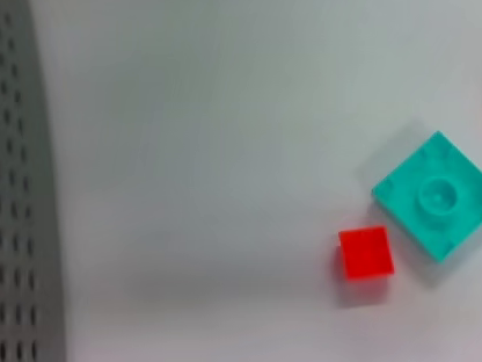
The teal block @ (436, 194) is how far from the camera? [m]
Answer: 0.237 m
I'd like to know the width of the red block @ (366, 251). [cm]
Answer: 1.6 cm
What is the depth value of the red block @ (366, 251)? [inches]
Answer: 9.1 in
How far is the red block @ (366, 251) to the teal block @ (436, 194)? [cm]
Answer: 3.1 cm
